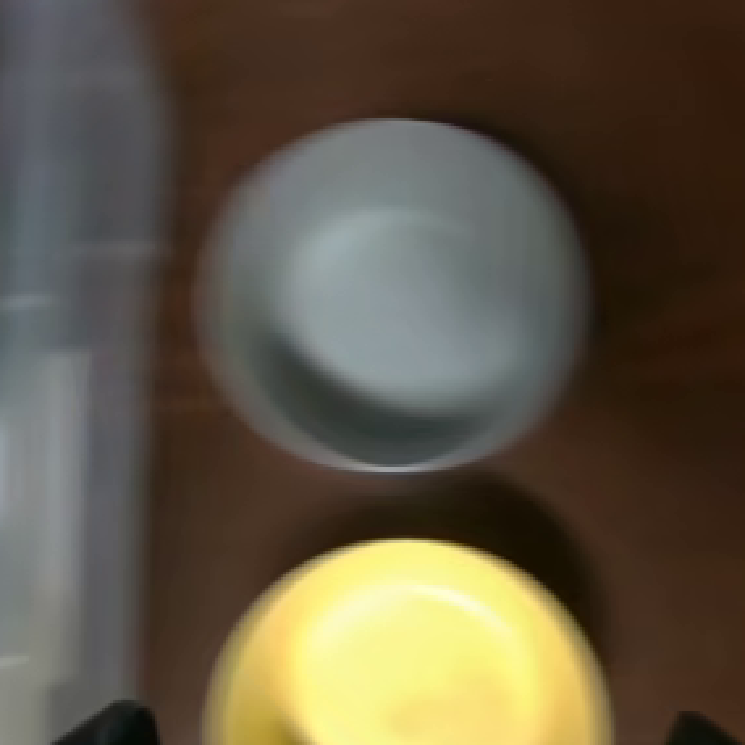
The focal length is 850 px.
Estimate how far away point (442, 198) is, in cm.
32.5
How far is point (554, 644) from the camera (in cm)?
28.3
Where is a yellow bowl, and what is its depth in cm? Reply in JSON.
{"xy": [410, 730], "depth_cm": 30.5}
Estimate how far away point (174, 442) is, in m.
0.324
